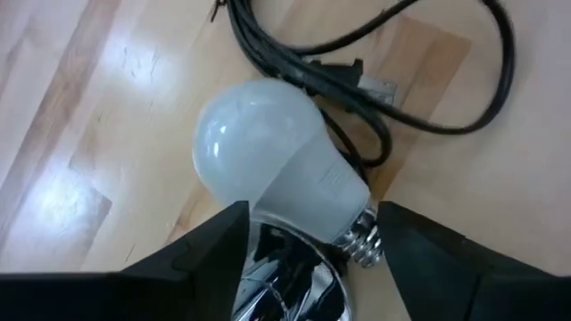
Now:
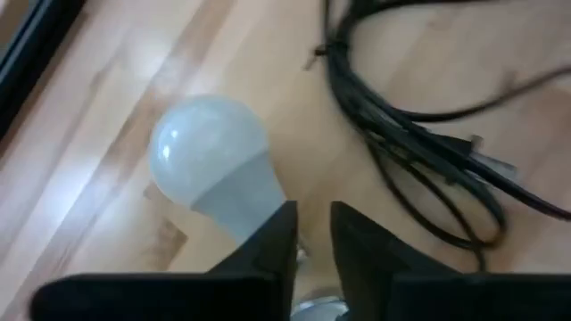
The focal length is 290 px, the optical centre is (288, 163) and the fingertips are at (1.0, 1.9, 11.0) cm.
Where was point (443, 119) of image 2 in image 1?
[329, 49]
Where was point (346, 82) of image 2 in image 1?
[249, 34]
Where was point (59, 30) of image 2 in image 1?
out of view
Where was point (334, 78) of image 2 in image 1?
[237, 29]
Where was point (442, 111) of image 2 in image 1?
[328, 42]
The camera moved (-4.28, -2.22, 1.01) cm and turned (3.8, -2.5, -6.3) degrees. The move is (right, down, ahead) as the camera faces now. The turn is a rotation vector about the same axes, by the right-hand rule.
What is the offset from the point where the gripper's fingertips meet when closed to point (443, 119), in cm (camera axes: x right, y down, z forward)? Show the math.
In image 1: (329, 49)
Lens distortion: small
Corrected for the turn = (329, 49) rotated by (-3.8, 2.5, 6.3) degrees = (352, 76)
Shift in x = 352 − 443 = -91 px
Pixels from centre = 352 − 288 = 64 px
Depth = (focal length × move right − pixels from centre × move ahead) ÷ shift = (290 × (-4.28) − 64 × 1.01) ÷ (-91) = (-1241.2 − 64.64) ÷ (-91) = -1305.84 ÷ (-91) = 14.3 cm
Right of the camera ≈ 7.8 cm
Down from the camera ≈ -2.2 cm
Offset = (right, down, depth) − fingertips = (7.8, -2.2, 14.3) − (1.0, 1.9, 11.0) = (6.8, -4.1, 3.3) cm
Between the fingers? no
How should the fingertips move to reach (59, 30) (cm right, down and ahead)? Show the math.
In image 1: out of view, so can't triangulate
Depth ≈ 23.1 cm
Right of the camera ≈ -18.5 cm
Down from the camera ≈ -10.7 cm
Offset = (right, down, depth) − fingertips = (-18.5, -10.7, 23.1) − (1.0, 1.9, 11.0) = (-19.5, -12.6, 12.1) cm
Between the fingers? no
